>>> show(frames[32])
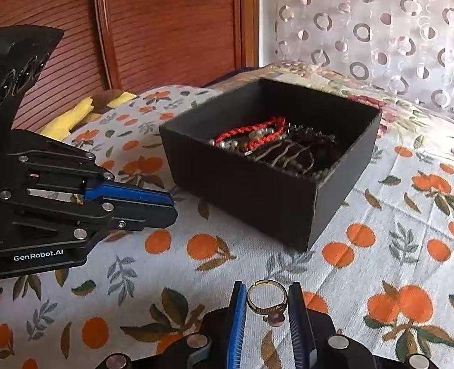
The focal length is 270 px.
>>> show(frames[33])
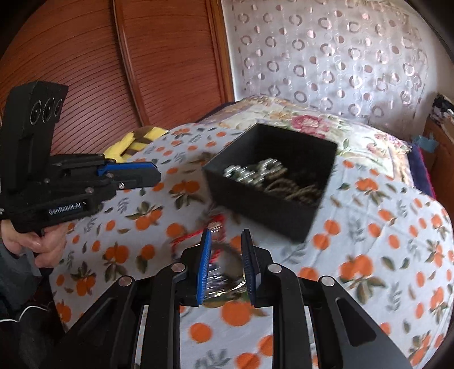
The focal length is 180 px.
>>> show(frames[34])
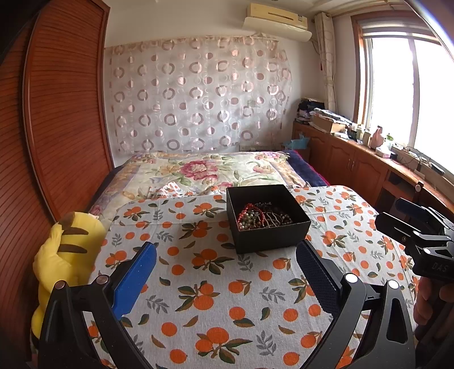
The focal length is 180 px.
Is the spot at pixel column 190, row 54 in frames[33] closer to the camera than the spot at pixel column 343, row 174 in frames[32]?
no
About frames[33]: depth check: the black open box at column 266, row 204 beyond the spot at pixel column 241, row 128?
no
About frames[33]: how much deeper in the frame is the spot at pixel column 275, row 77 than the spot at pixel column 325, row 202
about 59.2 inches
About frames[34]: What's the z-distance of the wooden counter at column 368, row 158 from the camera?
about 42.2 inches
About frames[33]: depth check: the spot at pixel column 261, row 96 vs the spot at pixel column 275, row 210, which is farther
the spot at pixel column 261, row 96
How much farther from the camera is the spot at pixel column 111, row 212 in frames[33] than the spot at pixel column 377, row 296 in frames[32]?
4.6 inches
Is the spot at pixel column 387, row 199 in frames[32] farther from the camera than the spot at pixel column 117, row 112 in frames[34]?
no
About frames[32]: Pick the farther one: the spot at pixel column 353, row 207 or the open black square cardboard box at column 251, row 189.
the spot at pixel column 353, row 207
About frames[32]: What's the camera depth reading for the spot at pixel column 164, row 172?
about 9.6 inches
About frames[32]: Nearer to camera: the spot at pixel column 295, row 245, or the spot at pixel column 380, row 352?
the spot at pixel column 380, row 352
